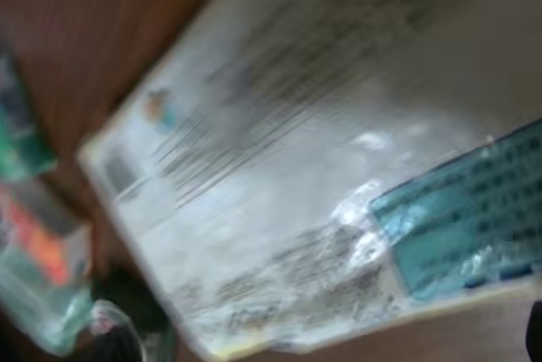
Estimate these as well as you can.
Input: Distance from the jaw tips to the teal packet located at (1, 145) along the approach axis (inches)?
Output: ~6.0 inches
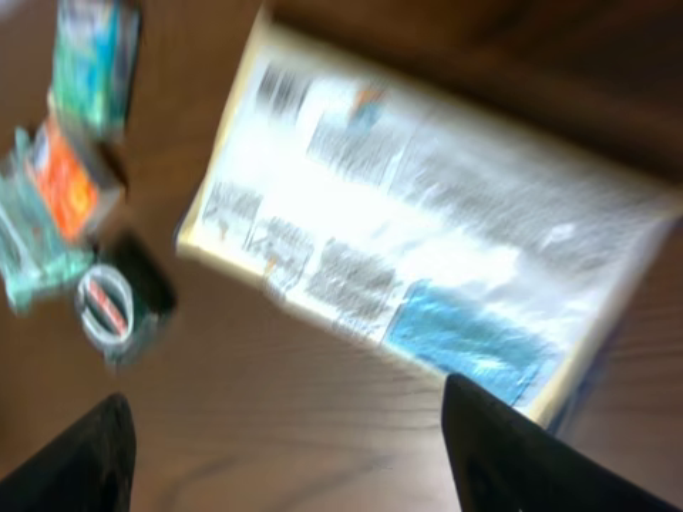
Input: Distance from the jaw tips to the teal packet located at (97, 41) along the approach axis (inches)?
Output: ~9.5 inches
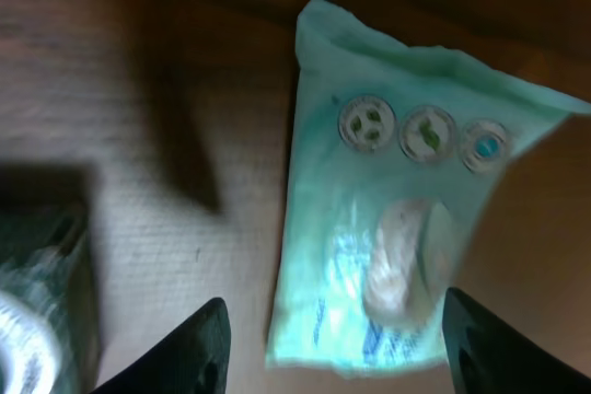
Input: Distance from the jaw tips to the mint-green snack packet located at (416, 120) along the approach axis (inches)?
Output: ~1.4 inches
